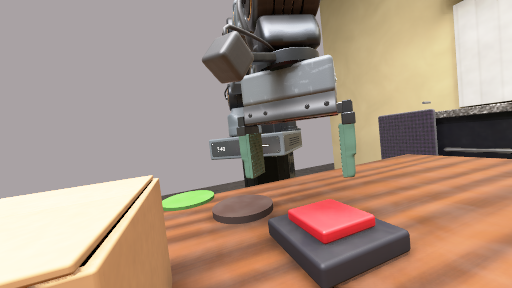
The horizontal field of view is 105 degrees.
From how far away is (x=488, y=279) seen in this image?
13.6 cm

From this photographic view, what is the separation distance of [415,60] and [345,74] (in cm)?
80.7

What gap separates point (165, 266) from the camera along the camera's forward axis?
14.2 cm

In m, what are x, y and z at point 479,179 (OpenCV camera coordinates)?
(0.381, 0.061, 0.335)

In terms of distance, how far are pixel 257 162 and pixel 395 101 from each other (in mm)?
2278

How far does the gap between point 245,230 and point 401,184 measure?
298mm

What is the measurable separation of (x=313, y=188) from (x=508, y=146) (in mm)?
1206

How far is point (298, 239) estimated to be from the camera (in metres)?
0.175

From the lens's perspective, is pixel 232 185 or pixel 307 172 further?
pixel 307 172

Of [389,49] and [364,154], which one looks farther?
[364,154]

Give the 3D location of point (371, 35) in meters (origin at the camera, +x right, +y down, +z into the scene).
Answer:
(1.253, -1.177, 2.130)

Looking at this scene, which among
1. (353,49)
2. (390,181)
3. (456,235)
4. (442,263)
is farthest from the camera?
(353,49)

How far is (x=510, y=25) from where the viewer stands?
4.052 ft

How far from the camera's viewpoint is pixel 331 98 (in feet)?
0.587

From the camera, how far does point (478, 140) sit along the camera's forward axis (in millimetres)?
1016

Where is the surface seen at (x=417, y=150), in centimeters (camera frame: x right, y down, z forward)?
(100.6, 4.1, 122.3)

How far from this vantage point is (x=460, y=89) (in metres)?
1.487

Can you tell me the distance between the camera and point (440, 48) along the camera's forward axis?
5.247ft

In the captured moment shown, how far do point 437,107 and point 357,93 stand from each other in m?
0.836

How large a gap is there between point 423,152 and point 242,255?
4.718ft

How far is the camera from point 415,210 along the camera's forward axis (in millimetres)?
248

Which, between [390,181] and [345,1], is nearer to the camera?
[390,181]

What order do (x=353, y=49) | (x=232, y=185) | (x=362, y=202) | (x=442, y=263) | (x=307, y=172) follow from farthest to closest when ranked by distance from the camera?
(x=307, y=172) → (x=232, y=185) → (x=353, y=49) → (x=362, y=202) → (x=442, y=263)
